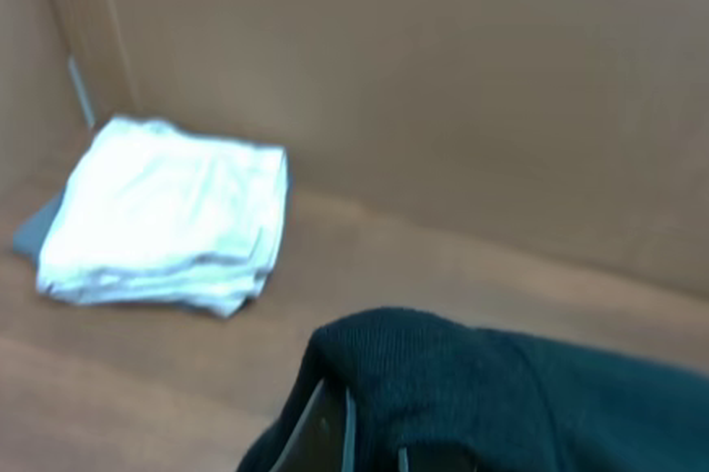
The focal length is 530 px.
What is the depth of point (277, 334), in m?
0.681
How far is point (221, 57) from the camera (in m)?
0.722
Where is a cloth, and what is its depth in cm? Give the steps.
Location: (166, 230)
Endpoints: (61, 200), (276, 246)
Apparent size = √((276 - 61)² + (246 - 200)²) = 220 px
Actual size ≈ 27.6 cm
Distance from the camera = focal length · actual size / apparent size = 530 · 27.6 / 220 = 66.5 cm
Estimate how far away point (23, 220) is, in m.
0.728
